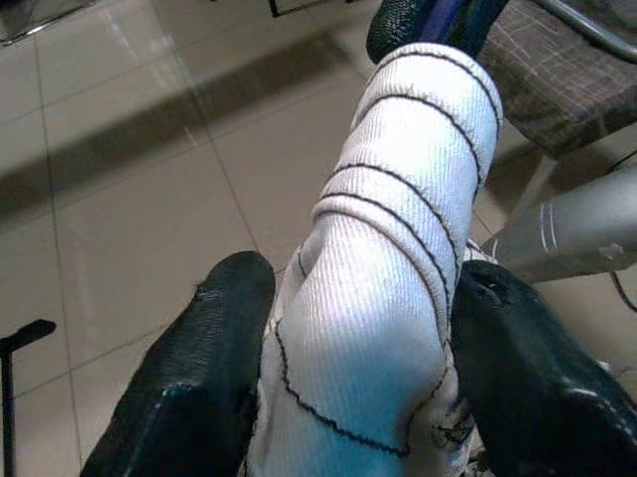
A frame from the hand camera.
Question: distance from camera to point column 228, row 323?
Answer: approx. 6.8 cm

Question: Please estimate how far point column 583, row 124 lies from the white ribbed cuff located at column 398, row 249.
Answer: approx. 80.9 cm

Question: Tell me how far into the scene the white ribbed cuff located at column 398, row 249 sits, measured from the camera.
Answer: approx. 7.2 cm

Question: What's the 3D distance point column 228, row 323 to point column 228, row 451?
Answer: approx. 2.0 cm

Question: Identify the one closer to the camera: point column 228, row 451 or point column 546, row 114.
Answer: point column 228, row 451

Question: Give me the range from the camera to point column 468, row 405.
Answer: approx. 7.7 cm

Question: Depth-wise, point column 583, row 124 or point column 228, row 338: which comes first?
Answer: point column 228, row 338

